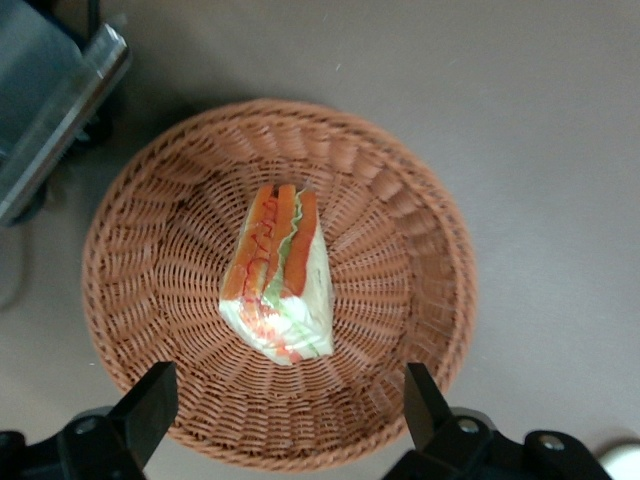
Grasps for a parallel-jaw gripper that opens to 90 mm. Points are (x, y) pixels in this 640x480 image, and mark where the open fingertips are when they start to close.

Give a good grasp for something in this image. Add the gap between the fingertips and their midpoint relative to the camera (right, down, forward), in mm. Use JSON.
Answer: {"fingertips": [[209, 296], [335, 284]], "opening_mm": 76, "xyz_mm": [-31, 27, 233]}

